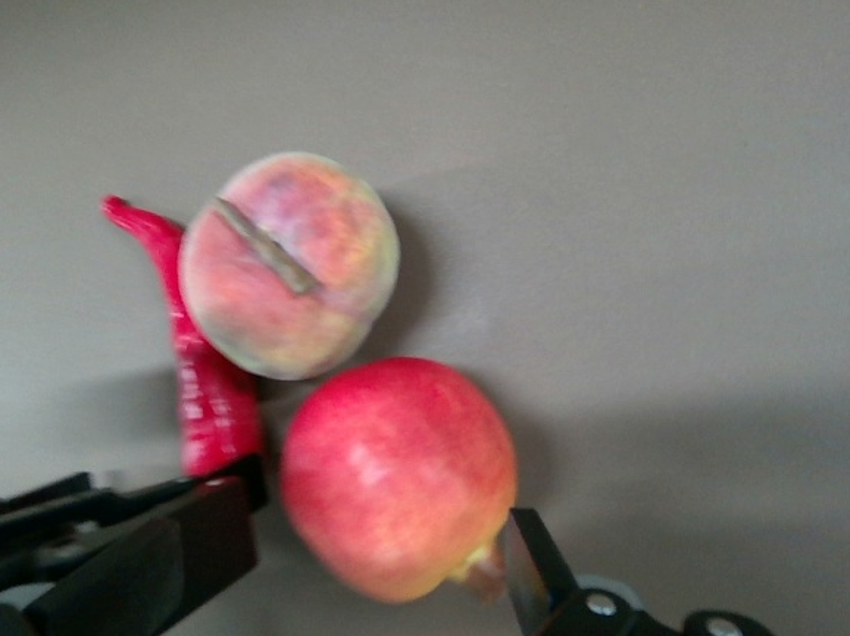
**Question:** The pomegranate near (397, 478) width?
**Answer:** 7.4 centimeters.

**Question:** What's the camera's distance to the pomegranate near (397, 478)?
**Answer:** 16.7 centimeters.

